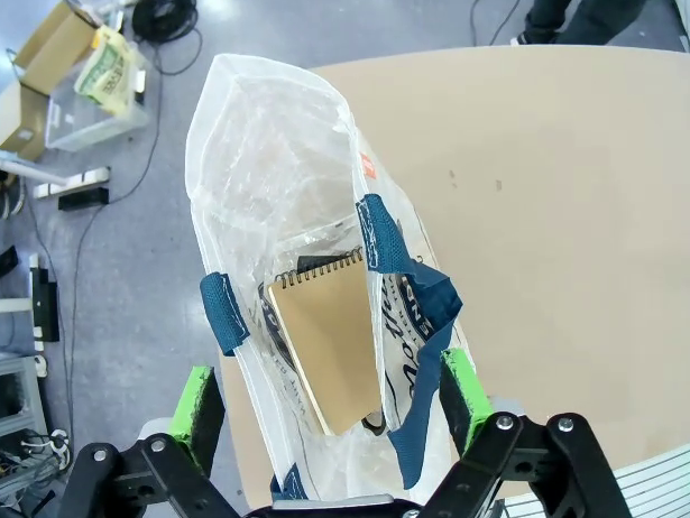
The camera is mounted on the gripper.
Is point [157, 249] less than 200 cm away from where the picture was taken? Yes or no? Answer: yes
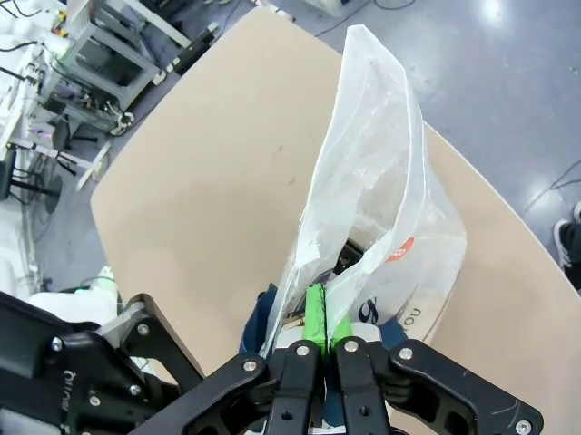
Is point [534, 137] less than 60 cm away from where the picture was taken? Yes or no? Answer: no
